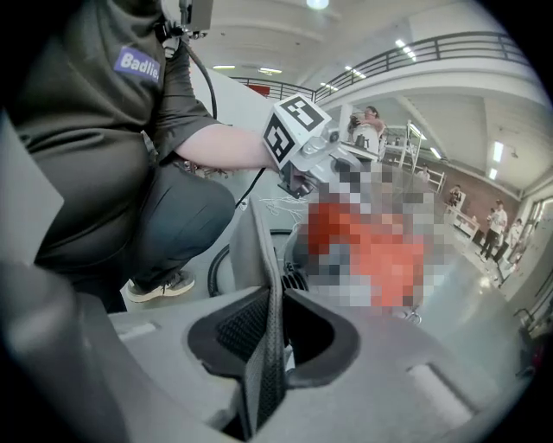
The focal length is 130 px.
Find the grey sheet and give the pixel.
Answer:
(259, 260)

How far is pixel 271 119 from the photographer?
0.490 ft

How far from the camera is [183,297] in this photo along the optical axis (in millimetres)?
388

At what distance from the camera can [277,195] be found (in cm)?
152.1

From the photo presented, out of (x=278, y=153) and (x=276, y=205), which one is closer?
(x=278, y=153)

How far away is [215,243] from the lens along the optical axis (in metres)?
0.677

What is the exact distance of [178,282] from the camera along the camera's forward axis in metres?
0.398

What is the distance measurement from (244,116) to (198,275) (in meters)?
3.861

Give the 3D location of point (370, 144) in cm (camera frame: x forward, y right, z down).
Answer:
(129.9, 117.3, -98.5)

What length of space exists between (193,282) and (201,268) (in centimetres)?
8.8

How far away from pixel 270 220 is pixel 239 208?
307mm

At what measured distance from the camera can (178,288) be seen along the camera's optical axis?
0.386 m

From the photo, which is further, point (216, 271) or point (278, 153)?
point (216, 271)

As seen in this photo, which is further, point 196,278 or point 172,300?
point 196,278

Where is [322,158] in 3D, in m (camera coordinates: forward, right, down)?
(0.181, 0.069, -0.096)

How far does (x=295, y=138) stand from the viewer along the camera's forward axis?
0.475ft

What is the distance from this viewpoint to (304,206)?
1.273 metres

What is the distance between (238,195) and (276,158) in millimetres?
1306
